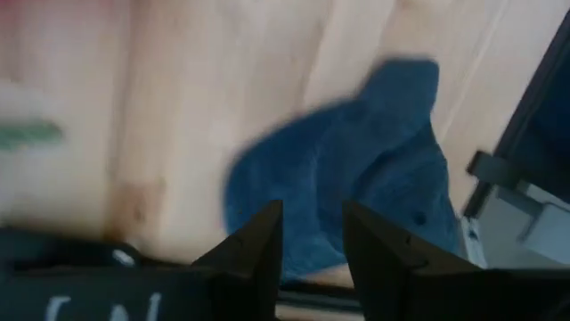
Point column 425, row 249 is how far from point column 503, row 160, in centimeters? about 29.8 cm
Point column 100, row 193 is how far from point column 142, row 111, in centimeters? about 8.0 cm
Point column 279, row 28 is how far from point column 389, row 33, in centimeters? about 9.4 cm
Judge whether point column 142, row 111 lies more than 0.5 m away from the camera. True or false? false
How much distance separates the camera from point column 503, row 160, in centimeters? about 29.3 cm
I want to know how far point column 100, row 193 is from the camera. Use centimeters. about 24.0 cm
